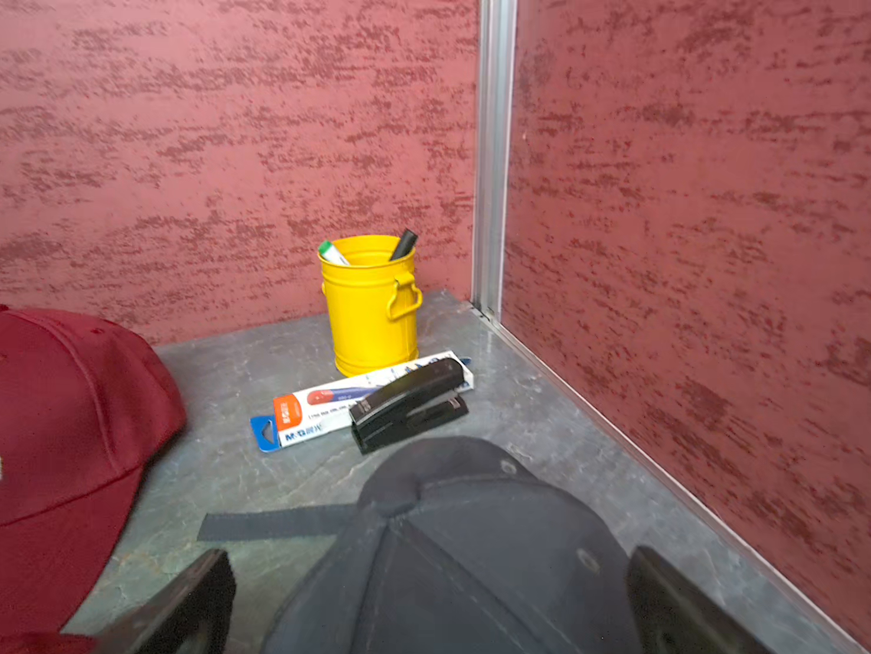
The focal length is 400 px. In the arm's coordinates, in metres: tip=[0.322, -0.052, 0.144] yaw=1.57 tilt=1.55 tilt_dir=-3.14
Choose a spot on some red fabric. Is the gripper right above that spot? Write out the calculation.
Red fabric: pixel (46, 390)
Going straight down, the gripper lands at: (435, 638)
Error right in the image ≈ -0.248 m
Error up in the image ≈ 0.150 m
Image right, in the arm's axes = (cos(yaw), sin(yaw)) = (cos(1.57), sin(1.57)) = (0.001, 1.000)
Image up, in the arm's axes = (-sin(yaw), cos(yaw)) = (-1.000, 0.001)
Move = error right × image right + error up × image up = -0.248 × (0.001, 1.000) + 0.150 × (-1.000, 0.001) = (-0.150, -0.248) m
New position = tip + move = (0.322, -0.052) + (-0.150, -0.248) = (0.172, -0.300) m
Distance to move = √((-0.150)² + (-0.248)²) = 0.290 m
Lined up (within 0.02 m)? 0.290 ≥ 0.02, so no
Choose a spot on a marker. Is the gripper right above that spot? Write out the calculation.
Marker: pixel (329, 252)
Going straight down, the gripper lands at: (435, 638)
Error right in the image ≈ -0.097 m
Error up in the image ≈ 0.315 m
Image right, in the arm's axes = (cos(yaw), sin(yaw)) = (cos(1.57), sin(1.57)) = (0.001, 1.000)
Image up, in the arm's axes = (-sin(yaw), cos(yaw)) = (-1.000, 0.001)
Move = error right × image right + error up × image up = -0.097 × (0.001, 1.000) + 0.315 × (-1.000, 0.001) = (-0.315, -0.097) m
New position = tip + move = (0.322, -0.052) + (-0.315, -0.097) = (0.007, -0.149) m
Distance to move = √((-0.315)² + (-0.097)²) = 0.330 m
Lined up (within 0.02 m)? 0.330 ≥ 0.02, so no
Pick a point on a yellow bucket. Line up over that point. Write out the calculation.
Yellow bucket: pixel (372, 293)
Going straight down, the gripper lands at: (435, 638)
Error right in the image ≈ -0.055 m
Error up in the image ≈ 0.282 m
Image right, in the arm's axes = (cos(yaw), sin(yaw)) = (cos(1.57), sin(1.57)) = (0.001, 1.000)
Image up, in the arm's axes = (-sin(yaw), cos(yaw)) = (-1.000, 0.001)
Move = error right × image right + error up × image up = -0.055 × (0.001, 1.000) + 0.282 × (-1.000, 0.001) = (-0.282, -0.055) m
New position = tip + move = (0.322, -0.052) + (-0.282, -0.055) = (0.040, -0.107) m
Distance to move = √((-0.282)² + (-0.055)²) = 0.287 m
Lined up to begin with (within 0.02 m)? 0.287 ≥ 0.02, so no
